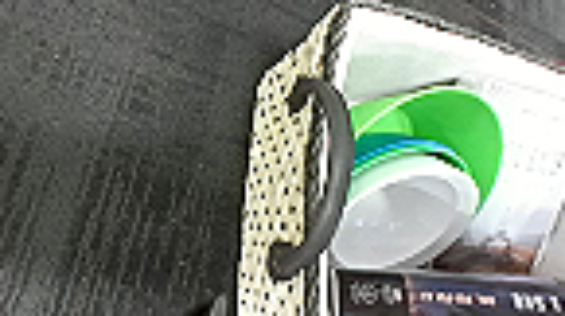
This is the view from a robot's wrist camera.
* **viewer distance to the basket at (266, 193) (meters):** 0.32
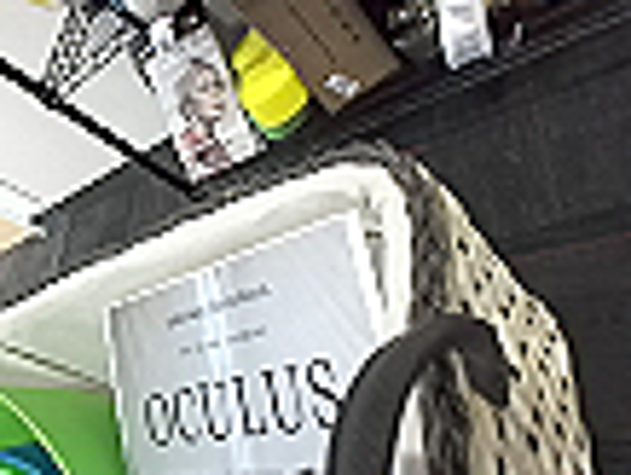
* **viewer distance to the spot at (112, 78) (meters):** 1.33
